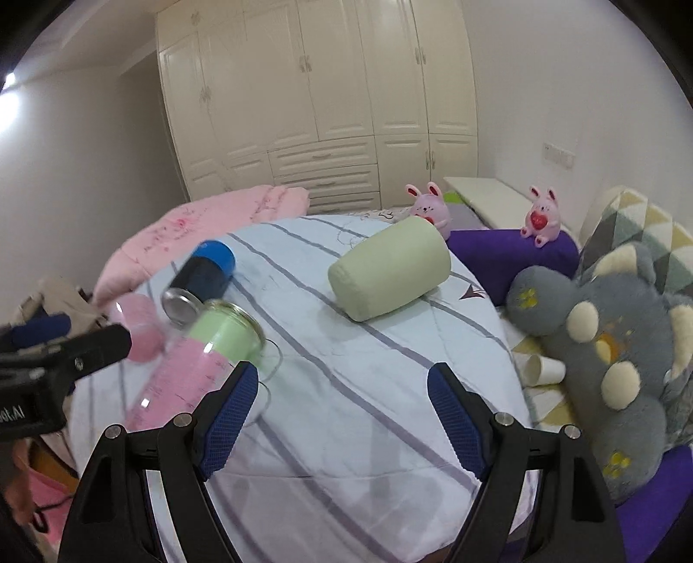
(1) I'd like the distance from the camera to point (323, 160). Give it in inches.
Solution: 69.2 in
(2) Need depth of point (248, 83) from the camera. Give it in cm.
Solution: 136.3 cm
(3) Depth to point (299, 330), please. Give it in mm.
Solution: 257 mm
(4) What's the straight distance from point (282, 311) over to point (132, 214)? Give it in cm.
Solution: 304.5 cm
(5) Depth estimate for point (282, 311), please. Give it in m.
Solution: 0.284 m
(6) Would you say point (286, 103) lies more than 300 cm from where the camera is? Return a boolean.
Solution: false
